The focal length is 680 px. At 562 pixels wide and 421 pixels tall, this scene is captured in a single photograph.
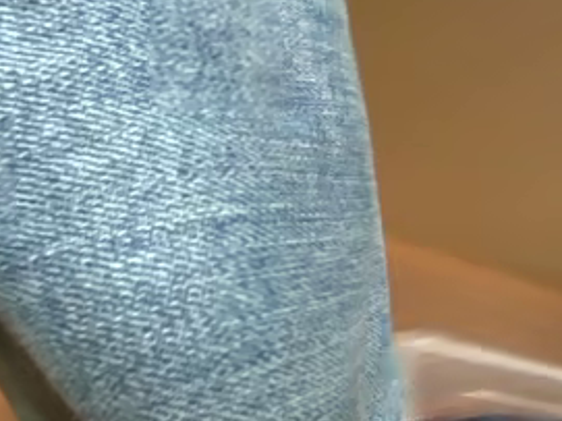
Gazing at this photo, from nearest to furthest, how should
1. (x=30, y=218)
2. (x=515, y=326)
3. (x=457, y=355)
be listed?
(x=30, y=218) < (x=457, y=355) < (x=515, y=326)

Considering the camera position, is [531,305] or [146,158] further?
[531,305]

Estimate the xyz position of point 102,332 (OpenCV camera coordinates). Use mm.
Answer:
(-18, 12, 67)

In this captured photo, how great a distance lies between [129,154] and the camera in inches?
2.72

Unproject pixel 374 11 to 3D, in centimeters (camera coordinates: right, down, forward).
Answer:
(5.0, -10.6, 36.1)

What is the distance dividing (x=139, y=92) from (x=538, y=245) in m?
0.585

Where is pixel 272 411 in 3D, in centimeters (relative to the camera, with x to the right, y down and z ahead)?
(-0.1, 2.1, 7.0)

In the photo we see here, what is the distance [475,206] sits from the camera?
1.781ft

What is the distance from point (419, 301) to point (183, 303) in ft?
1.757

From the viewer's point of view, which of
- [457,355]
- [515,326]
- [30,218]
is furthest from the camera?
[515,326]

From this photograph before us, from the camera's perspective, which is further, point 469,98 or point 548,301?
point 548,301

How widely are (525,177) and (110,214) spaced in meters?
0.480

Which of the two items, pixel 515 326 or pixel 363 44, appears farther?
pixel 515 326

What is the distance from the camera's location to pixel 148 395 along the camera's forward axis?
6.7 cm

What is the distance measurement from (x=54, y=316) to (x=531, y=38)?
1.194 ft

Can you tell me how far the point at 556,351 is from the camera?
644 millimetres

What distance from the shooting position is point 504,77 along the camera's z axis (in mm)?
406

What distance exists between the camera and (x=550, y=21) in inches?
14.30

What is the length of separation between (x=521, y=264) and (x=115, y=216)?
0.616 metres

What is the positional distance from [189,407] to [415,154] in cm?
43.3

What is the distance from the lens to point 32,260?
66 mm

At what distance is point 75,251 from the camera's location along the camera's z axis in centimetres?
6.7

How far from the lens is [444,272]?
61.7 centimetres
